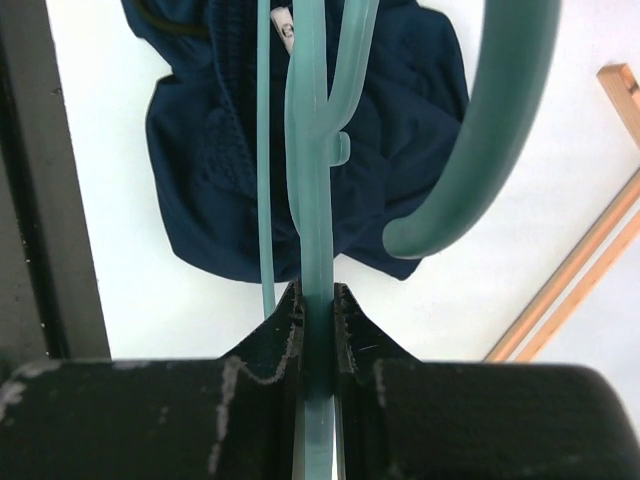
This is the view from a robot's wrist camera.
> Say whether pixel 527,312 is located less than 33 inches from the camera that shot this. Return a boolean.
True
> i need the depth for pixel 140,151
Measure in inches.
11.3 inches
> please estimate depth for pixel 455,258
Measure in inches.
15.8 inches
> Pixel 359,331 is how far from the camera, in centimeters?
9.3 centimeters
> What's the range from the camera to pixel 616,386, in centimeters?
54.6 centimeters
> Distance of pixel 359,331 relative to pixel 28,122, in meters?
0.292 meters
